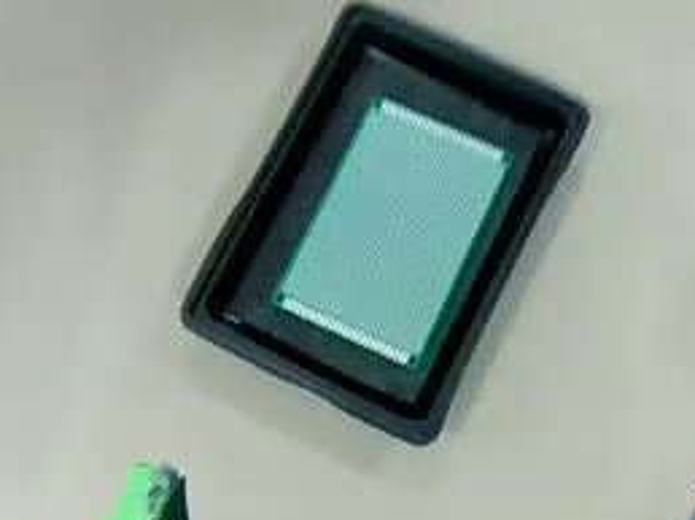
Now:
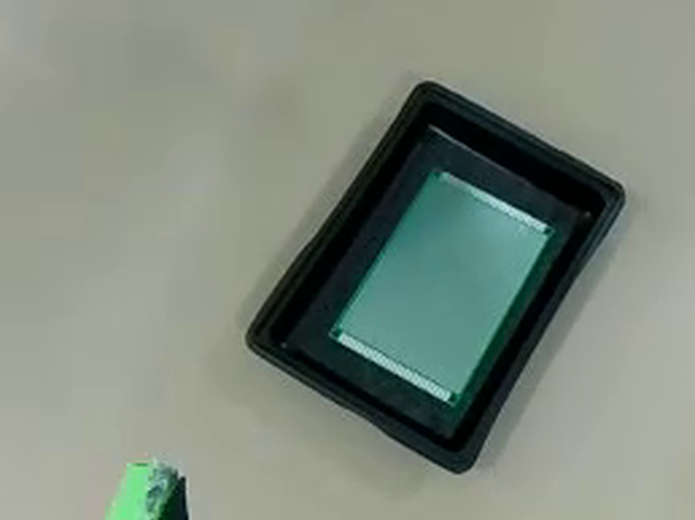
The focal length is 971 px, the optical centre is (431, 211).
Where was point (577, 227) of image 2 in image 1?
[539, 151]
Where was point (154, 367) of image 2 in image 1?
[91, 351]
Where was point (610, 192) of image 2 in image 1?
[572, 110]
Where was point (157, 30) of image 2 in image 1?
out of view
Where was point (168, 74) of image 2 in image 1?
[75, 21]
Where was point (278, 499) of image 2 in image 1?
[236, 483]
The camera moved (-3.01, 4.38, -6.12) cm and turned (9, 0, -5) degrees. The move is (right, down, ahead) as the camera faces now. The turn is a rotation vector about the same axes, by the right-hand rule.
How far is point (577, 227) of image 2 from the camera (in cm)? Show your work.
In image 1: (539, 151)
Lens distortion: small
Without the rotation = (539, 151) rotated by (-9, 0, 5) degrees = (538, 313)
Parallax in y = 313 - 227 = 86 px
Pixels from centre = 313 - 211 = 102 px
Depth = (focal length · move down - pixels from centre · move ahead) / parallax = (971 · 4.38 - 102 · (-6.12)) / 86 = (4252.98 - (-624.24)) / 86 = 4877.22 / 86 = 56.7 cm
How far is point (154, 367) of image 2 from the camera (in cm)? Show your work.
In image 1: (91, 351)
Lens distortion: too large to triangulate
Depth ≈ 53.0 cm
